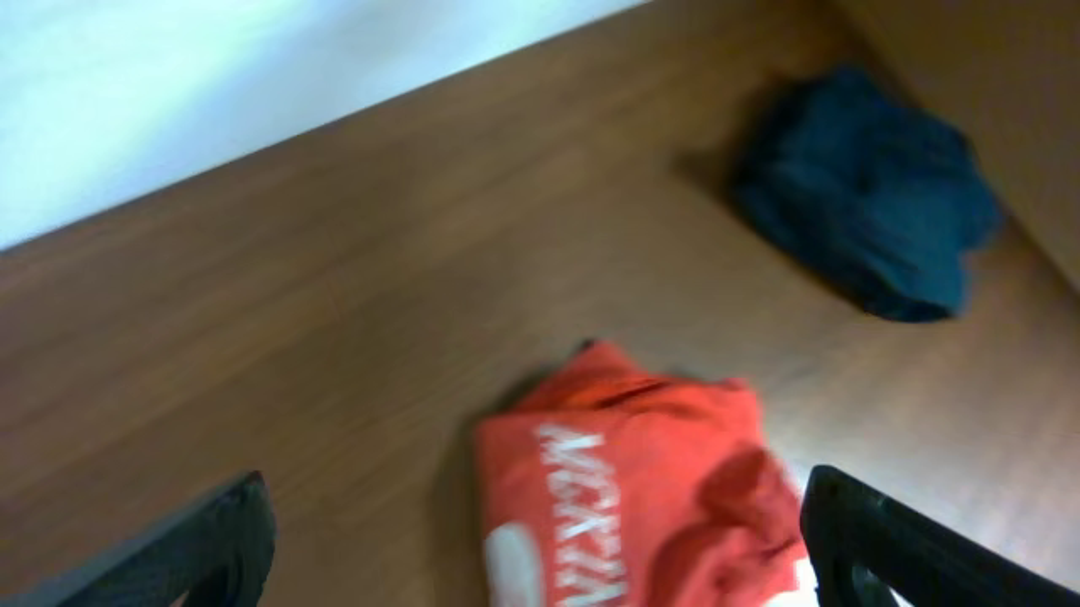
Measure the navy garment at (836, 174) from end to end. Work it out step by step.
True size ≈ 23.1 cm
Opposite edges: (760, 127), (963, 252)
Size in the image = √((963 - 760)² + (252 - 127)²) = 238 px
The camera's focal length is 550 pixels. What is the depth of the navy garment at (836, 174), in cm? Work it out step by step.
Distance from the camera = focal length × true size / size in the image = 550 × 23.1 / 238 = 53.4 cm
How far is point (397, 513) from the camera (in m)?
0.376
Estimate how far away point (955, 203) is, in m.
0.539
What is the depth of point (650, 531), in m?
0.372
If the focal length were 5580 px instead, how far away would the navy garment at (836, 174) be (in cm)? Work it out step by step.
Distance from the camera = focal length × true size / size in the image = 5580 × 23.1 / 238 = 541.6 cm
